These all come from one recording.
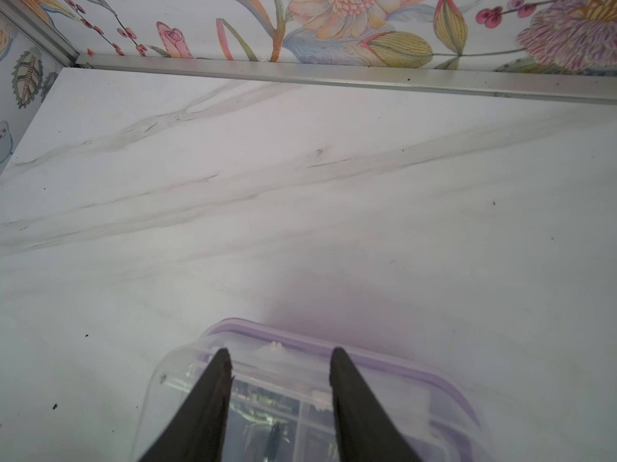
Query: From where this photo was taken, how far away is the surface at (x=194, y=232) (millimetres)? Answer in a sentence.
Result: The camera is 270 mm from the surface at (x=194, y=232).
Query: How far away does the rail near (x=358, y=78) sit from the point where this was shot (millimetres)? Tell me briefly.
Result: 293 mm or so.
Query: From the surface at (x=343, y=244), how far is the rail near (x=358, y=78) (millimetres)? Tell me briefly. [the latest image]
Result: Somewhere around 182 mm.
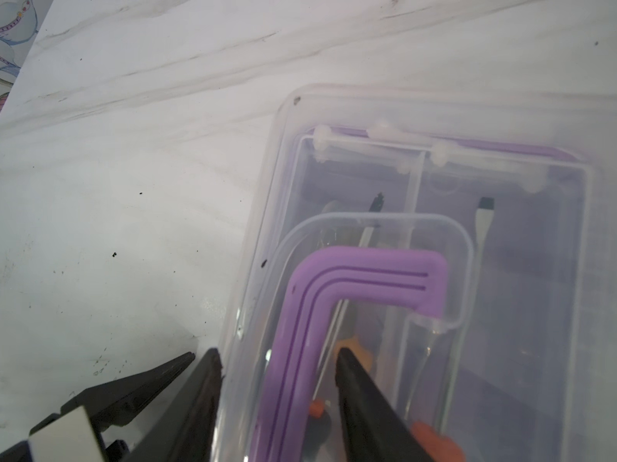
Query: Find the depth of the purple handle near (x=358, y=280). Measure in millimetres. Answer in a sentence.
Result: That's 99 mm.
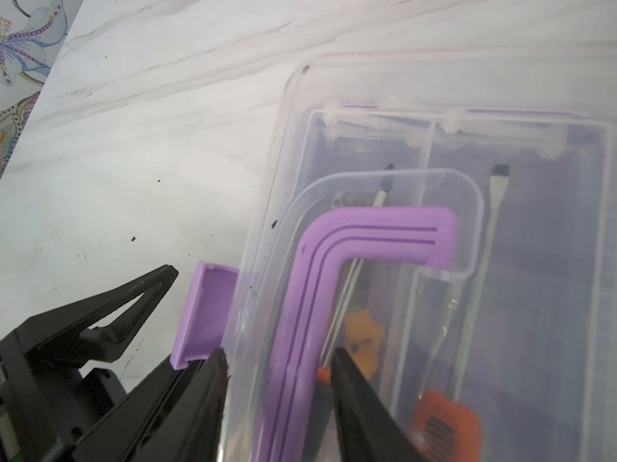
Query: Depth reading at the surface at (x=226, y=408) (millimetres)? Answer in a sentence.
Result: The surface at (x=226, y=408) sits about 107 mm away.
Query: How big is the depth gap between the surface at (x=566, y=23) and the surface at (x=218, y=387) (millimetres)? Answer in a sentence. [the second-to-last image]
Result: The surface at (x=566, y=23) is 129 mm farther back.
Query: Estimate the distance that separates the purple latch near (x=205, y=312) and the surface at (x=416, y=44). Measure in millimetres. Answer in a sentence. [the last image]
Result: They're about 266 mm apart.
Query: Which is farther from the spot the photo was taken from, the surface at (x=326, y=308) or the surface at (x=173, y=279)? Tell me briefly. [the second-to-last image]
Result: The surface at (x=173, y=279), I'd say.
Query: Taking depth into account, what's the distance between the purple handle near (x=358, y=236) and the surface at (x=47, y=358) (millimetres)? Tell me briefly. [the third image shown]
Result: Roughly 174 mm in a straight line.
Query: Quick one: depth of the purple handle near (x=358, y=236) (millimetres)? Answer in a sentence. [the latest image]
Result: The depth is 100 mm.
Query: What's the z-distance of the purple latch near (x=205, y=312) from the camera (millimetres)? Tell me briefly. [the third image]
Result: Depth: 142 mm.
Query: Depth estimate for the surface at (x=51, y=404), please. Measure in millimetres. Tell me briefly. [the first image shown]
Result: Around 248 mm.
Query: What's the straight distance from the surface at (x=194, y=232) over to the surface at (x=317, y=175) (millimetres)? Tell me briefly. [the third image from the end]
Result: About 144 mm, straight-line.
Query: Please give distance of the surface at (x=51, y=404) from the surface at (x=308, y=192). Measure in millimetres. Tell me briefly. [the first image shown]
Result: About 340 mm, straight-line.
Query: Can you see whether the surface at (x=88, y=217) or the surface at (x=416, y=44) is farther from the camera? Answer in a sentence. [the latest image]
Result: The more distant is the surface at (x=88, y=217).
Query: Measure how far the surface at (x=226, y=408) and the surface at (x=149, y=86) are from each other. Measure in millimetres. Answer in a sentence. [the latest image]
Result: It's about 360 mm.
